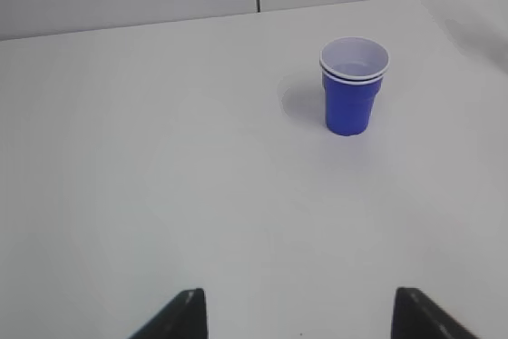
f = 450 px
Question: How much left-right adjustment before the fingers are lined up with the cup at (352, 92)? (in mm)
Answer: right by 57 mm

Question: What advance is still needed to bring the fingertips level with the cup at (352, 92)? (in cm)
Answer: 35.4 cm

